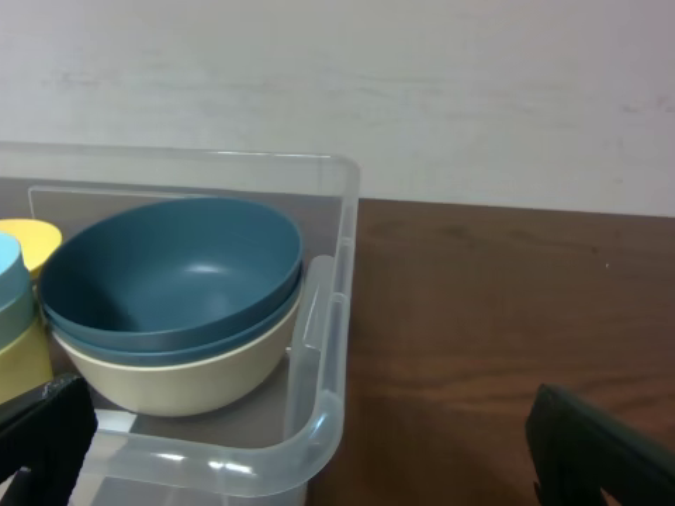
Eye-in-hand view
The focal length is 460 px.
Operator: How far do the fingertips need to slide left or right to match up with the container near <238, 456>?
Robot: Left by 0.018 metres.
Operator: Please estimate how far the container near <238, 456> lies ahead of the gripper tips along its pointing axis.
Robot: 0.020 metres.
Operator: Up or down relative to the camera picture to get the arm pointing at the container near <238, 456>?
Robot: Down.
